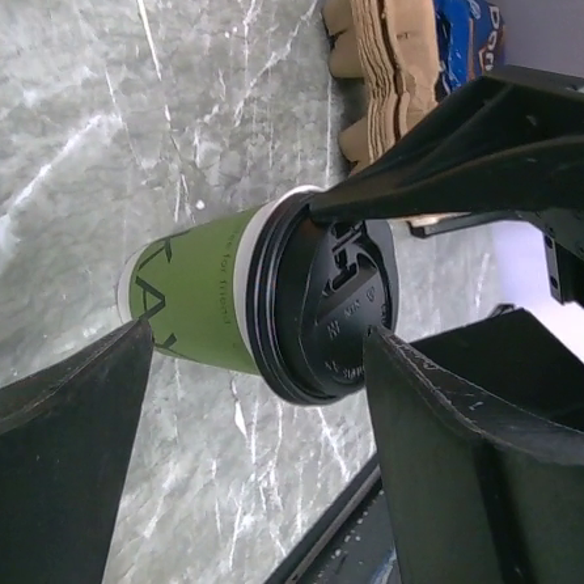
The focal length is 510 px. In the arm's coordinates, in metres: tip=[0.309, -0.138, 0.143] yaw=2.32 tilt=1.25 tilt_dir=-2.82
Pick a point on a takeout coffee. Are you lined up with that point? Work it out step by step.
Takeout coffee: pixel (204, 303)
Spot straight below the gripper: (36, 338)
Error right in the image ≈ 0.036 m
Error up in the image ≈ 0.015 m
Image right, in the arm's axes = (cos(yaw), sin(yaw)) = (cos(2.32), sin(2.32)) = (-0.681, 0.732)
Image up, in the arm's axes = (-sin(yaw), cos(yaw)) = (-0.732, -0.681)
Move = error right · image right + error up · image up = 0.036 · (-0.681, 0.732) + 0.015 · (-0.732, -0.681) = (-0.035, 0.016) m
Target = tip + move = (0.309, -0.138) + (-0.035, 0.016) = (0.274, -0.122) m
Distance to move = √((-0.035)² + 0.016²) = 0.038 m
Lined up (within 0.02 m)? 0.038 ≥ 0.02, so no
